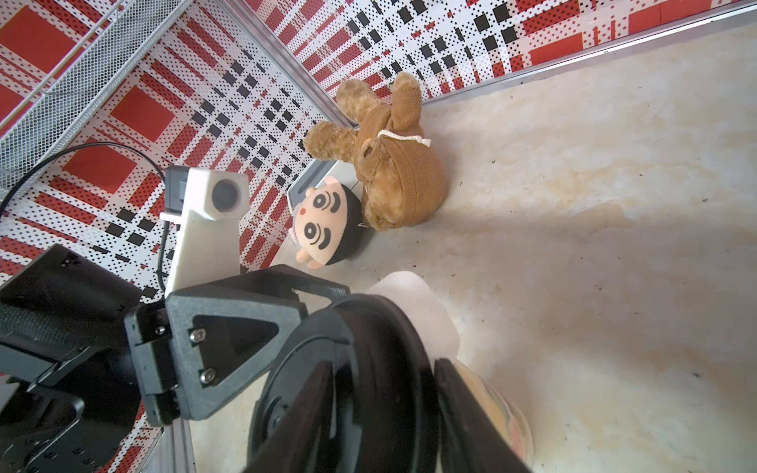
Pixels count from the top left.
- finger-to-black round lid at pixel (395, 440) gap: 17 mm
